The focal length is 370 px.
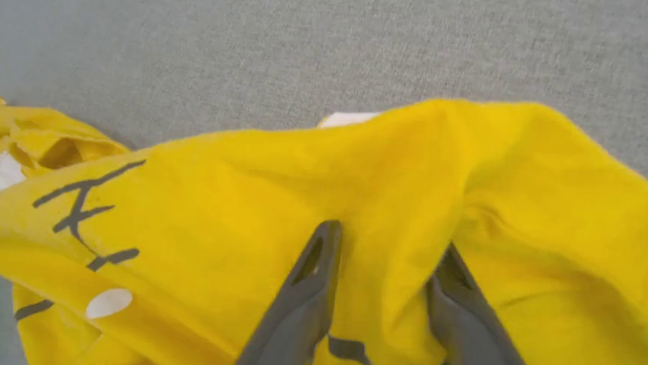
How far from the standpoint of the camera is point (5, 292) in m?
0.242

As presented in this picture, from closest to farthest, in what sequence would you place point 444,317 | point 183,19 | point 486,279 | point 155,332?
point 444,317, point 486,279, point 155,332, point 183,19

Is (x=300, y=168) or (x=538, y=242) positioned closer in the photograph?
(x=538, y=242)

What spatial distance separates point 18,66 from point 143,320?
281 mm

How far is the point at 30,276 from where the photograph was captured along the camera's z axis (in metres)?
0.185

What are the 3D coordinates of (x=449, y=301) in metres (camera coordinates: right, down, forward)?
(0.028, 0.027, 0.080)

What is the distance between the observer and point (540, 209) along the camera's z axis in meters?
0.097

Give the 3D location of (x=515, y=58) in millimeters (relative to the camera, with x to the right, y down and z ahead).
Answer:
(76, -50, 142)

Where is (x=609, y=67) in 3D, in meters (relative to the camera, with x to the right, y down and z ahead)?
(0.105, -0.042, 0.126)

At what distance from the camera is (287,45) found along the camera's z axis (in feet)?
0.644

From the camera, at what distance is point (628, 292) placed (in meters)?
0.088

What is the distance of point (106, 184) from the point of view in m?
0.156

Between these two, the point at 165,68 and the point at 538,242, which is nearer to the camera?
the point at 538,242

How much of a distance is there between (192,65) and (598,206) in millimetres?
210

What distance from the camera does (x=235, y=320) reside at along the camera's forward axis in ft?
0.417

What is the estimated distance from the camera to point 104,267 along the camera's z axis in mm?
156

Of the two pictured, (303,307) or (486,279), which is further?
(486,279)

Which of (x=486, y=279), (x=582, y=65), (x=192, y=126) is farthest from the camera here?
(x=192, y=126)

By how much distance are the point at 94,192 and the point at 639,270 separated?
7.44 inches

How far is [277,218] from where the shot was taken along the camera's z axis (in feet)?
0.415

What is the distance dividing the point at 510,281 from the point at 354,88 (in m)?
0.106

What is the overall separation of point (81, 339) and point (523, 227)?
19.5cm

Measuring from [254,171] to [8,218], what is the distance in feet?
0.446
